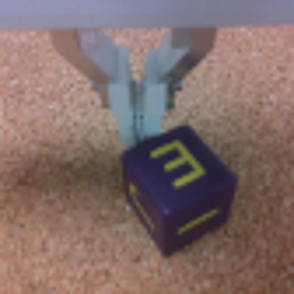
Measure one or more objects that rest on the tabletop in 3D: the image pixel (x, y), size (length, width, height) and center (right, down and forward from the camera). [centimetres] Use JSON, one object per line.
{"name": "purple letter cube", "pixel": [180, 190], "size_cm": [3.6, 3.4, 3.7], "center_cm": [1.2, 2.0, 16.0]}

